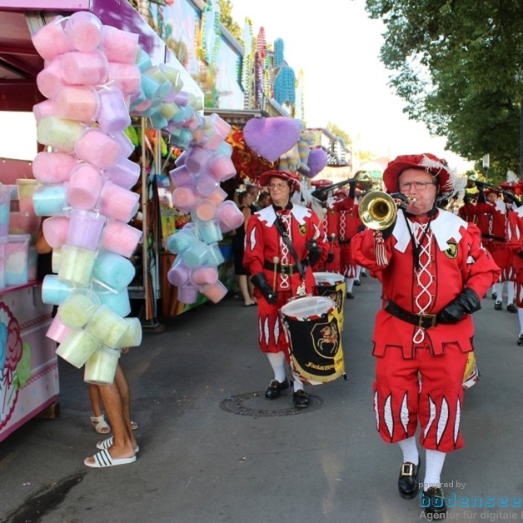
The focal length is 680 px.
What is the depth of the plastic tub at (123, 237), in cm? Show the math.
Edge pixels: (103, 230), (138, 243)
Actual size ≈ 24.6 cm
Size in pixels = sqrt((138 - 103)^2 + (243 - 230)^2) = 37 px
Depth = focal length * actual size / size in pixels = 680 * 24.6 / 37 = 452.1 cm
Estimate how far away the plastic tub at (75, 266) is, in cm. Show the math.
Edge pixels: (81, 247), (72, 286)
Actual size ≈ 24.9 cm
Size in pixels = sqrt((81 - 72)^2 + (286 - 247)^2) = 40 px
Depth = focal length * actual size / size in pixels = 680 * 24.9 / 40 = 423.3 cm
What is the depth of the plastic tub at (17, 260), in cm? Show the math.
Edge pixels: (18, 234), (16, 285)
Actual size ≈ 35.6 cm
Size in pixels = sqrt((18 - 16)^2 + (285 - 234)^2) = 51 px
Depth = focal length * actual size / size in pixels = 680 * 35.6 / 51 = 474.7 cm
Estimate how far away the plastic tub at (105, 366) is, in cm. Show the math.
Edge pixels: (106, 346), (96, 385)
Actual size ≈ 25.7 cm
Size in pixels = sqrt((106 - 96)^2 + (385 - 346)^2) = 40 px
Depth = focal length * actual size / size in pixels = 680 * 25.7 / 40 = 436.9 cm
